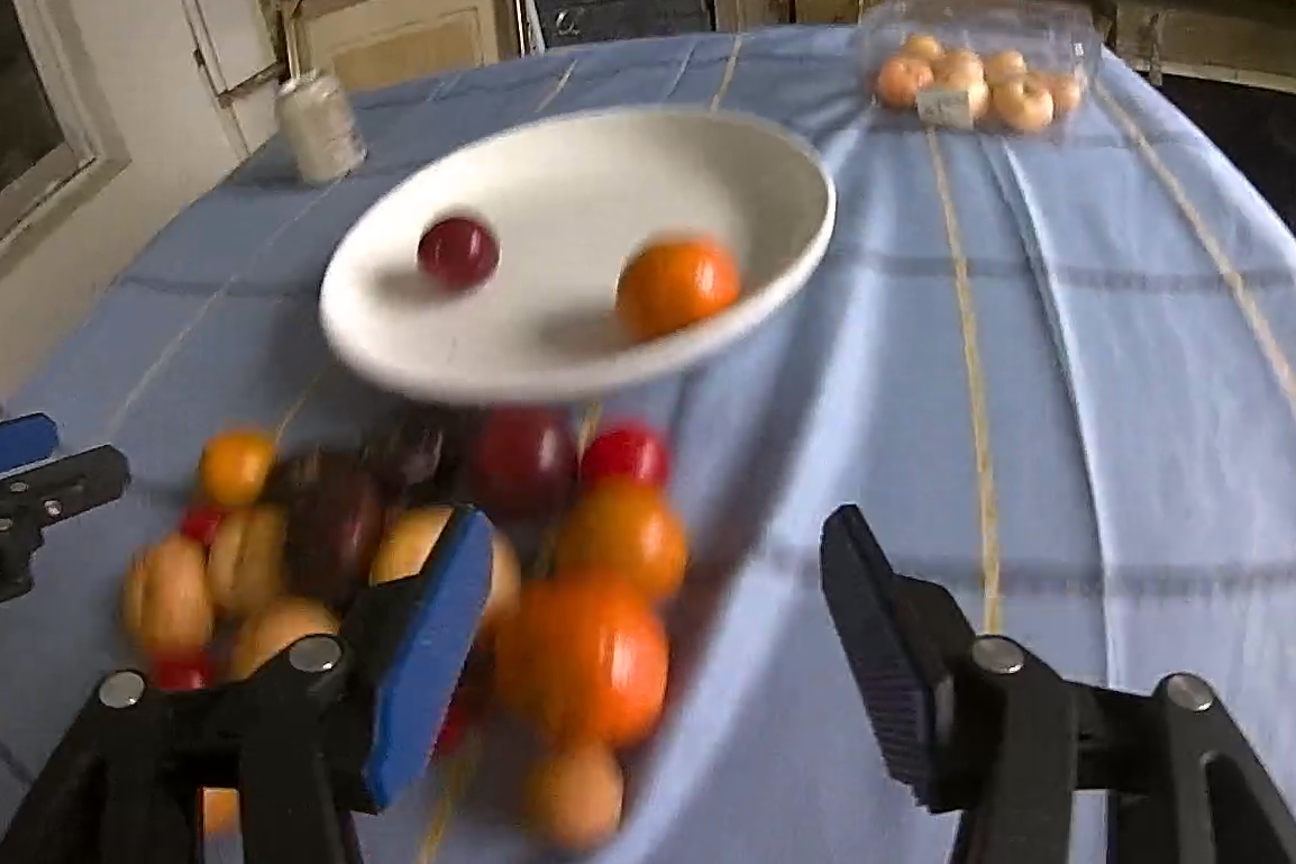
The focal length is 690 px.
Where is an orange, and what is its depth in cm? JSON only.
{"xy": [623, 529], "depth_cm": 19.6}
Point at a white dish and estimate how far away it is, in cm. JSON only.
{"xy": [567, 194], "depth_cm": 41.7}
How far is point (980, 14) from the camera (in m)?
0.432
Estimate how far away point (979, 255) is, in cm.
31.6
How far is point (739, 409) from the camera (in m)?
0.268
